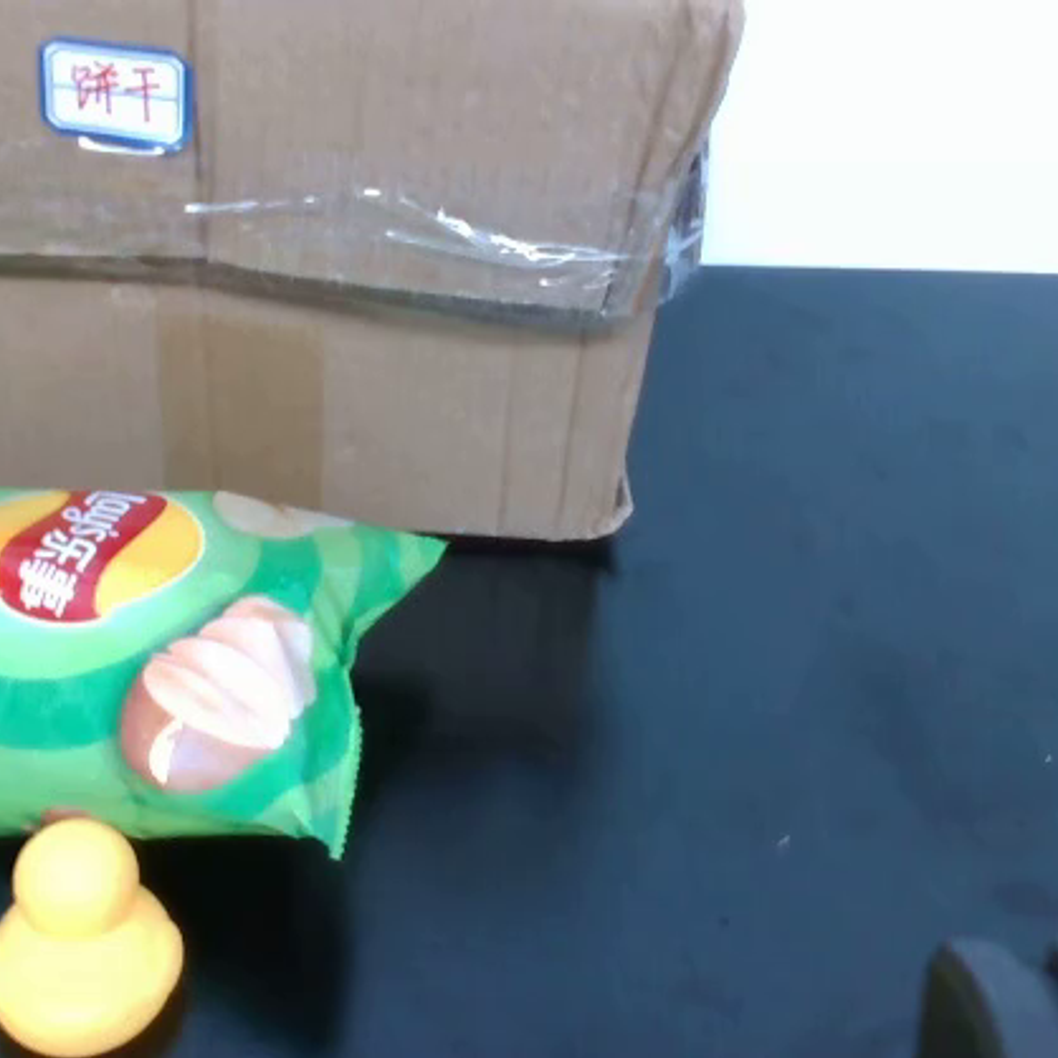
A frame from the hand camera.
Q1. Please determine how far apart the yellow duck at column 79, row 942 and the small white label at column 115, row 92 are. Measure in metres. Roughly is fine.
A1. 0.22 m.

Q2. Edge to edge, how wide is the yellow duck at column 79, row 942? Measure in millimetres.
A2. 44 mm.

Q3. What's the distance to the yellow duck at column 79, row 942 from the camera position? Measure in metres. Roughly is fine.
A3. 0.36 m.

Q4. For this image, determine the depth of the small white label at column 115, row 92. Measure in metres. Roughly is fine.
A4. 0.40 m.

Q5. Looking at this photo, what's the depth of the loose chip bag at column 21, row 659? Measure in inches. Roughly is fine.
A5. 15 in.

